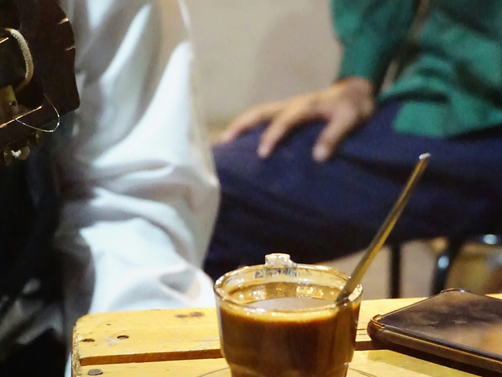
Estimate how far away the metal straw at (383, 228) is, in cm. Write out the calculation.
Opposite edges: (428, 153), (340, 303)
Real span ≈ 10.5 cm
Span in pixels = √((428 - 340)² + (303 - 153)²) = 174 px
Focal length ≈ 1030 px
Distance = focal length · real span / span in pixels = 1030 · 10.5 / 174 = 62.2 cm
